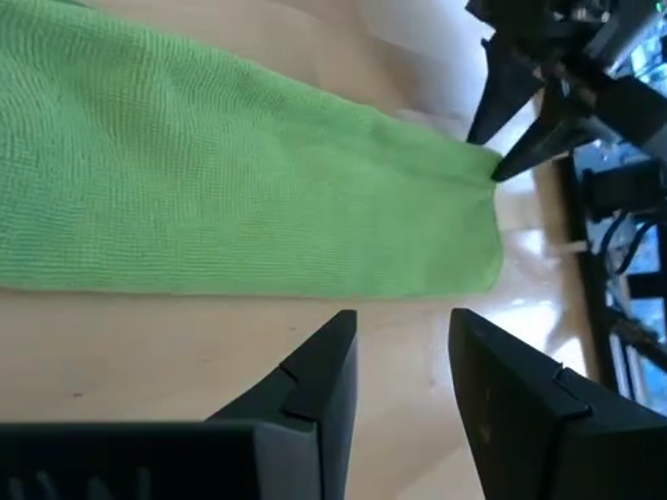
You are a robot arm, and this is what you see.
How far do you reckon point <646, 374> is from point <111, 68> in inches? Format: JSON Answer: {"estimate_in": 25.4}
Let me know how far beyond point <111, 68> point <646, 374> sits along the viewing direction. (in inches) Format: JSON Answer: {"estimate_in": 14.3}
Estimate the distance between the camera and point <400, 452>. (in inches) Format: JSON Answer: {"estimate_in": 10.4}
distance from camera to point <114, 314> in inches? Format: JSON Answer: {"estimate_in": 6.7}
How far into the scene is point <31, 115>, counting from the camera in inches? Format: JSON Answer: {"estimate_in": 6.3}
From this vantage point, how far off is point <484, 290> in inches? Format: JSON Answer: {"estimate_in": 13.5}
Give me the range from the camera to point <420, 465>. (in inches) Format: JSON Answer: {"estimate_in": 10.7}
